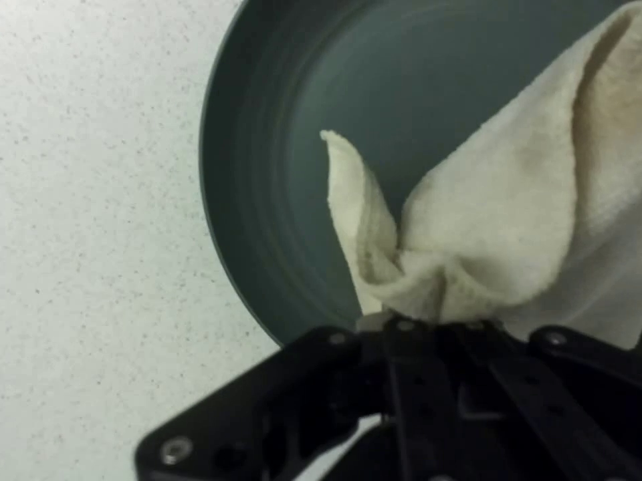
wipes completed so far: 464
Q1. Less than 600 millimetres from the camera: is that where the spot at (x=332, y=22) is? Return a boolean.
A1. true

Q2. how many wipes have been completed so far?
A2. 464 wipes have been completed so far.

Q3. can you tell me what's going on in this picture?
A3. a black gripper is at a cream cloth over a dark grey-green plate on a light speckled surface.

Q4. I'd like the distance from the camera to the spot at (x=4, y=436). No need to be exact.
A4. 338 millimetres

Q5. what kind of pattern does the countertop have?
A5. it's pale with lots of tiny dark specks scattered over it.

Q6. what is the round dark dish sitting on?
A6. a light speckled surface

Q7. Which of these two is further from the camera: the towel at (x=503, y=214), the plate at (x=262, y=166)?
A7. the plate

Q8. Note to self: check how much farther the spot at (x=51, y=90) is from the camera than the spot at (x=640, y=91). No need to be exact.
A8. 153 millimetres

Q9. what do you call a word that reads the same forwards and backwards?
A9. it's called a palindrome.

